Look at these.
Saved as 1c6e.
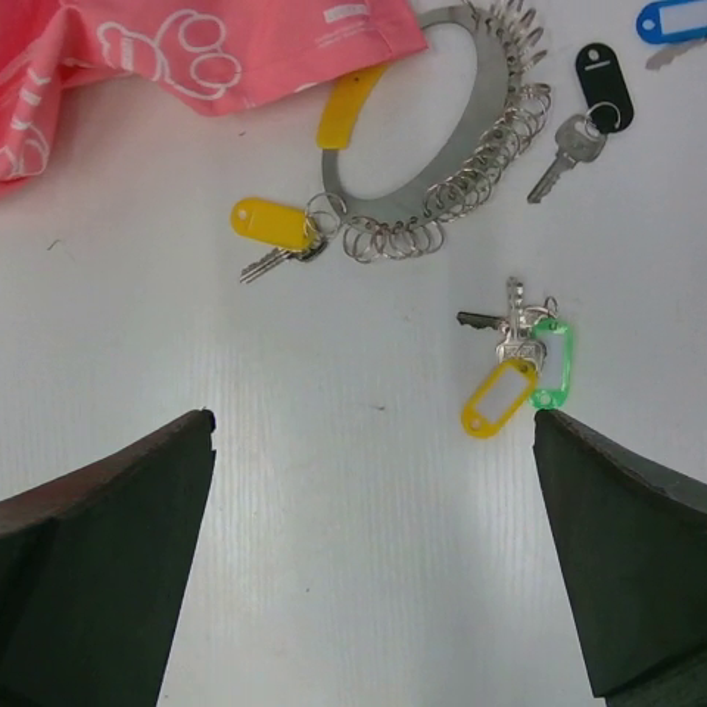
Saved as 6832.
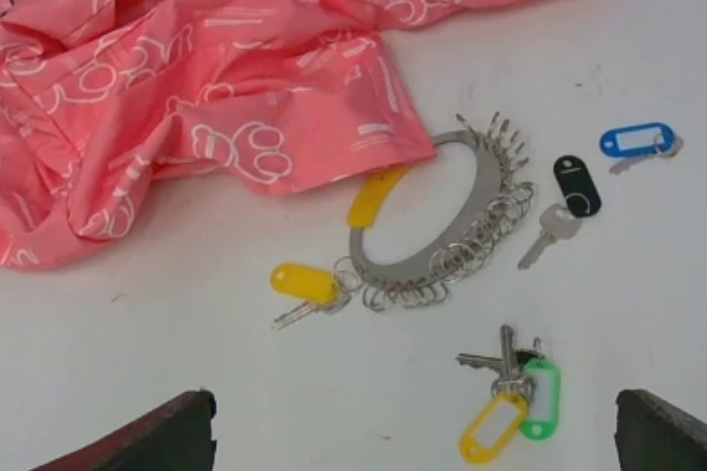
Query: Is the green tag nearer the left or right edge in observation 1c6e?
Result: right
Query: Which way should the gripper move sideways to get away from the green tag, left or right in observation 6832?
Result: left
